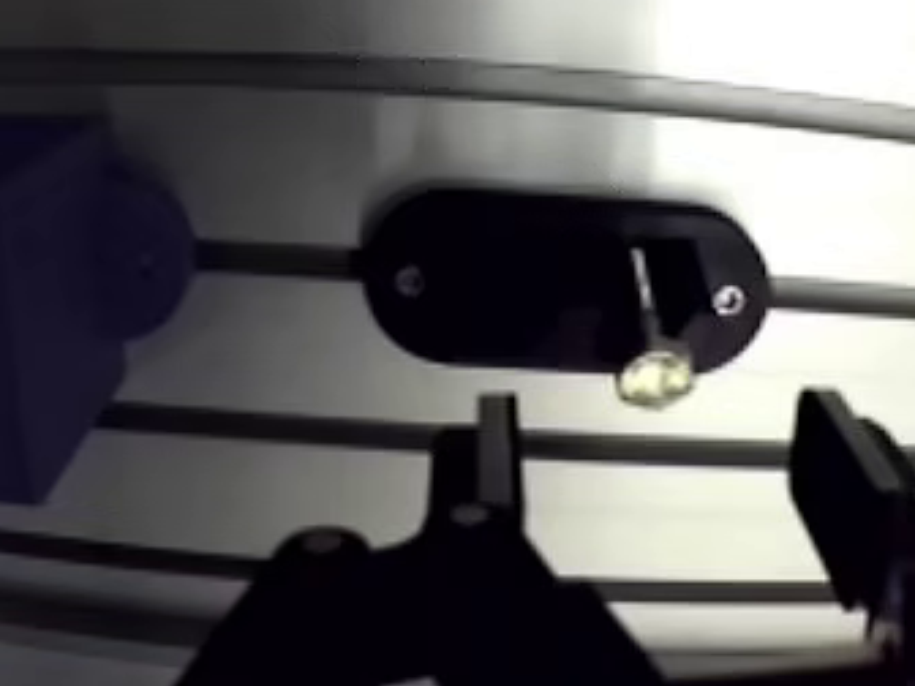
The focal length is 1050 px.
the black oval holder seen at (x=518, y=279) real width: 4 centimetres
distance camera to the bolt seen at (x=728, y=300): 26 centimetres
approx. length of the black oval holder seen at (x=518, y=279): 11 centimetres
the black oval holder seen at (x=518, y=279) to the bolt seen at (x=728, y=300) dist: 5 centimetres
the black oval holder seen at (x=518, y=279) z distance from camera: 26 centimetres
